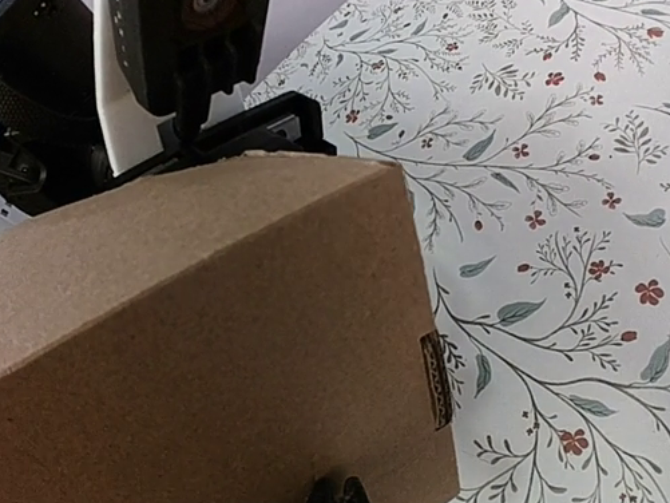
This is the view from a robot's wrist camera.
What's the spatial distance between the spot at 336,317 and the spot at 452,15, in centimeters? 47.9
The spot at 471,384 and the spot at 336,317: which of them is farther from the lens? spot at 471,384
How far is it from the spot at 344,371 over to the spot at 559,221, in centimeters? 25.1
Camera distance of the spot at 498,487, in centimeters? 22.3
